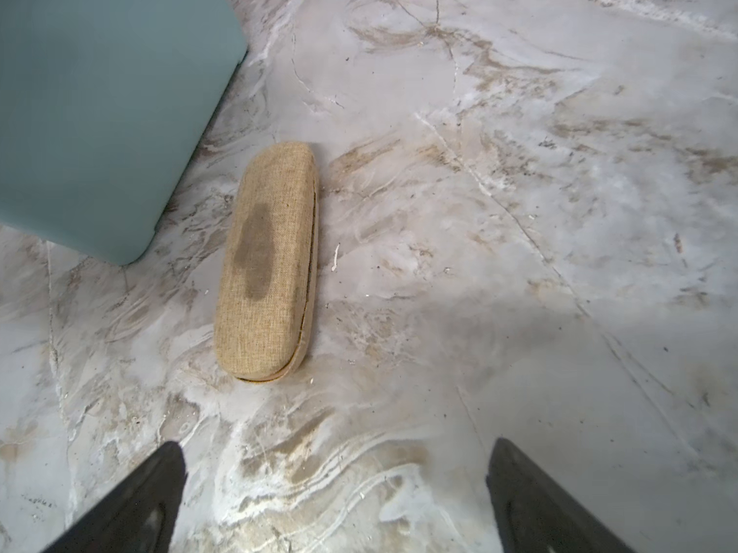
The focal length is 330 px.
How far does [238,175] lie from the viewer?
28.2 cm

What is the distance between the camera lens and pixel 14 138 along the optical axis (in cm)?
18.1

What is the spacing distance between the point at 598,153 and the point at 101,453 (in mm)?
377

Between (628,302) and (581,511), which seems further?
(628,302)

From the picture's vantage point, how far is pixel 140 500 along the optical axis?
0.229 feet

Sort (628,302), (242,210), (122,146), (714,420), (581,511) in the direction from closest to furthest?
(581,511) → (714,420) → (628,302) → (242,210) → (122,146)

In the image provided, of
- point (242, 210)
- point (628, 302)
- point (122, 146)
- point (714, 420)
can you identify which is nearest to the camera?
point (714, 420)

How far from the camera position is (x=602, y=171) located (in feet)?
0.632

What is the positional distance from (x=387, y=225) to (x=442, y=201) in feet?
0.121

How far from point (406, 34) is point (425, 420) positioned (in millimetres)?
279

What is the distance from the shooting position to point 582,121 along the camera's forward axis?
0.206m

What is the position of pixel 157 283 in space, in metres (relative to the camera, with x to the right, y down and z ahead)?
(-0.184, 0.005, 0.267)

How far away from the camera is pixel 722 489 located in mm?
140

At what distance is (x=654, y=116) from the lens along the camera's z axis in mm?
195

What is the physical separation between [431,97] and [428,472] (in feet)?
0.750

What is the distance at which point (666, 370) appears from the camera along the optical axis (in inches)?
6.15

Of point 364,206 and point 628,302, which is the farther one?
point 364,206

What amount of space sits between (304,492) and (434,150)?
214 millimetres

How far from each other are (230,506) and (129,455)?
9.4cm

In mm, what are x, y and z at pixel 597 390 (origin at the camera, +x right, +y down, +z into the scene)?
(102, 48, 160)

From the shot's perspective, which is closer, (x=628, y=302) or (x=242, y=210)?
(x=628, y=302)

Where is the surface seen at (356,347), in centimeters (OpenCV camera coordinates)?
(-0.9, 4.0, 19.8)

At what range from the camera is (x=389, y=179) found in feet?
0.761
